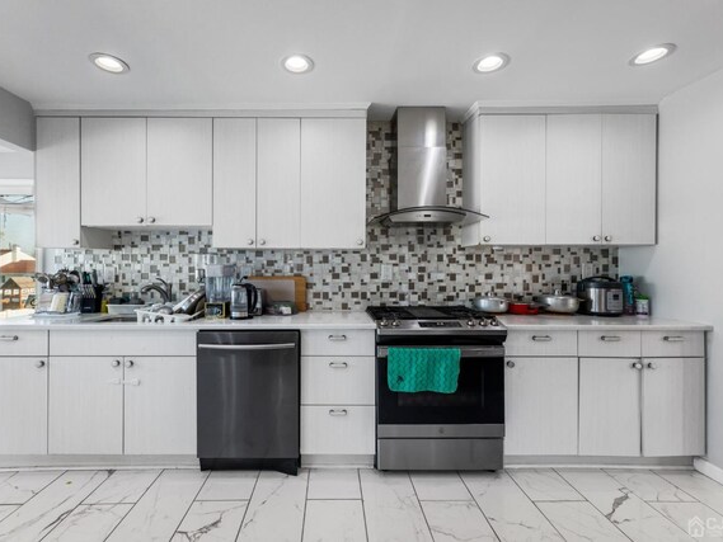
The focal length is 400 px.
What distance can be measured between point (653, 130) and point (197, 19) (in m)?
2.87

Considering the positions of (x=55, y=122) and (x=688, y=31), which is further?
(x=55, y=122)

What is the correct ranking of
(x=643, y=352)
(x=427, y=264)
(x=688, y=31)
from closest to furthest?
(x=688, y=31), (x=643, y=352), (x=427, y=264)

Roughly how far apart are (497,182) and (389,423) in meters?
1.72

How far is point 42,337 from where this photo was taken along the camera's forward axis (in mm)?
2310

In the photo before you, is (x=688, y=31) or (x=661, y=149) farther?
(x=661, y=149)

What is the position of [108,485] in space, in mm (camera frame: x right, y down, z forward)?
(-1419, 1204, 2194)

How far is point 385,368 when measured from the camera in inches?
91.2

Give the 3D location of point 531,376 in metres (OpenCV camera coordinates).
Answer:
(1.02, 0.63, 2.39)

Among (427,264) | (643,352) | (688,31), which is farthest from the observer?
(427,264)

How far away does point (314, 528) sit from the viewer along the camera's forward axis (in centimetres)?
184

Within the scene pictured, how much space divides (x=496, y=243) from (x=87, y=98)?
2858 millimetres

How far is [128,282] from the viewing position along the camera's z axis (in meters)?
3.00

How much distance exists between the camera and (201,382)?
2294mm

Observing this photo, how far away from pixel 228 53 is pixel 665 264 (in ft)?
9.80

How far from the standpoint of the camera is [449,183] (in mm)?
3060

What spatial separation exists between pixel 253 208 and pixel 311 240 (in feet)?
1.48

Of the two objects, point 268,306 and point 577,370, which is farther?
point 268,306

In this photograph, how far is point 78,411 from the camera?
2.32m

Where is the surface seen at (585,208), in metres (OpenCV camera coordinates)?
(1.51, -0.42, 2.70)

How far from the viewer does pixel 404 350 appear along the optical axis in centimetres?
227

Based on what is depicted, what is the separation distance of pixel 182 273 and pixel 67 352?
899 millimetres

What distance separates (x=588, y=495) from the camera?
2151 millimetres
